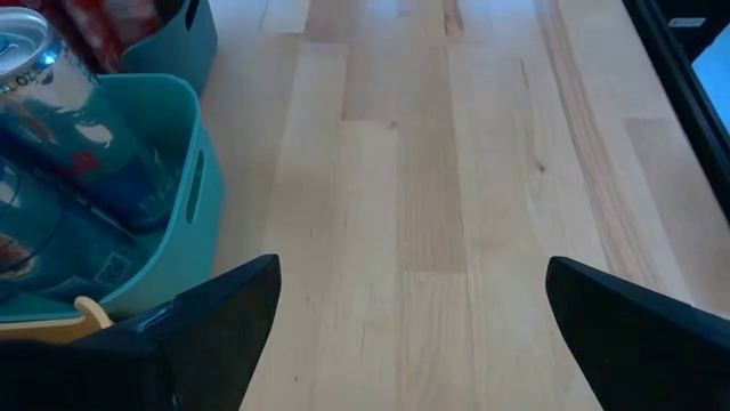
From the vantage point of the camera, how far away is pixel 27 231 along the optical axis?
166 millimetres

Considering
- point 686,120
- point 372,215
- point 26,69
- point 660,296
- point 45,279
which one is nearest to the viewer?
point 660,296

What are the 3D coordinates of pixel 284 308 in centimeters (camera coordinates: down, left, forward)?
(6.4, 5.4, 23.6)

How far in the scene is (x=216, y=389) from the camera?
0.245 ft

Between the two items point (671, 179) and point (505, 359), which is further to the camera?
point (671, 179)

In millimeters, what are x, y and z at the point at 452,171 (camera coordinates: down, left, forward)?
(-29, -65, 284)

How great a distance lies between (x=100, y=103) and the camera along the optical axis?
189 millimetres

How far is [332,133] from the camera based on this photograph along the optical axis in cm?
30.5

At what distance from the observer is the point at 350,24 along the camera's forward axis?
37.2 centimetres

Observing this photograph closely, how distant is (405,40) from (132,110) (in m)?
0.246

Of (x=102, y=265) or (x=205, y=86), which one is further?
(x=205, y=86)

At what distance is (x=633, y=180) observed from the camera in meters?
0.278

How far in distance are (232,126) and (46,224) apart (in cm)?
16.2

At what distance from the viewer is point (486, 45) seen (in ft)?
1.160

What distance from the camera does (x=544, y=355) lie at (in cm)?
22.0

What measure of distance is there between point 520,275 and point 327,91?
218mm

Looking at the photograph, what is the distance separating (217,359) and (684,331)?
0.086 m
